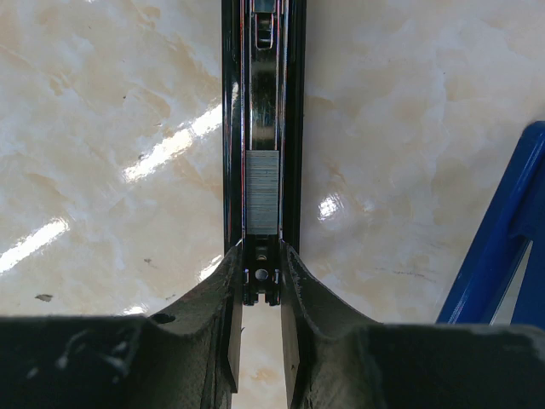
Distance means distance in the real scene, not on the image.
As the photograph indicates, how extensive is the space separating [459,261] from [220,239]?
12.1 centimetres

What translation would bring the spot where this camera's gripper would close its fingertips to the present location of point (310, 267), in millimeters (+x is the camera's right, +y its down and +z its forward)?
(23, 10, 22)

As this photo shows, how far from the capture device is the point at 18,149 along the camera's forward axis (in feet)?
0.51

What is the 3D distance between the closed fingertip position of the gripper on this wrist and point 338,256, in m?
0.04

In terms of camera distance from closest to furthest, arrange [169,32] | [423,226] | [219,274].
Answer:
[219,274]
[169,32]
[423,226]

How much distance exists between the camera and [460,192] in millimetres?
155

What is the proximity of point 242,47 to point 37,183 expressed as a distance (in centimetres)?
11.9

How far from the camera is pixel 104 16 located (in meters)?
0.14

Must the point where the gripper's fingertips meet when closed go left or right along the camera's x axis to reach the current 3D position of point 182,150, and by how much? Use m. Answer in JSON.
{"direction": "left", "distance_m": 0.037}

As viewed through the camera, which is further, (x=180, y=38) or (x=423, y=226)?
(x=423, y=226)

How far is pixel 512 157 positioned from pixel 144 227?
0.577 ft

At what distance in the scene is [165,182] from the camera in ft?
0.52

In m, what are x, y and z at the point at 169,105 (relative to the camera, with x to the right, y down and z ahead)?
(-0.045, -0.045, 0.146)

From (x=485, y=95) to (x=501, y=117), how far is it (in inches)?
0.49

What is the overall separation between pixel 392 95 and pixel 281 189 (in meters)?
0.06

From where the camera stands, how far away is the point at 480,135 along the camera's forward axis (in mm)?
147

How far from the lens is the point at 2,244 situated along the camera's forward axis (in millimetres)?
171

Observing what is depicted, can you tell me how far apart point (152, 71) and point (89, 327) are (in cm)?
13.3

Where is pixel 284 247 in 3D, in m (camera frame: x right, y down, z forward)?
(0.005, 0.016, 0.137)

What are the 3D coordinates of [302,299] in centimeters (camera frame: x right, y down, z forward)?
(0.8, 2.4, 8.7)

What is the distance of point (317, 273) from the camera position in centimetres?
17.2

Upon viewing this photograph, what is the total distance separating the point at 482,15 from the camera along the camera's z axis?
13.1cm

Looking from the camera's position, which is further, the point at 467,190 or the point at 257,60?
the point at 467,190

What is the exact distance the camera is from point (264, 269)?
0.480 ft

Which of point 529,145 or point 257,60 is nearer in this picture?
point 257,60

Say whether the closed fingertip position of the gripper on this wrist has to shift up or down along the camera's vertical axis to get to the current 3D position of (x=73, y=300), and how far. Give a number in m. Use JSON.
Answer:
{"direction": "down", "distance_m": 0.031}

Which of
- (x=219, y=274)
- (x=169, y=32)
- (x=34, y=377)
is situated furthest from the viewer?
(x=169, y=32)
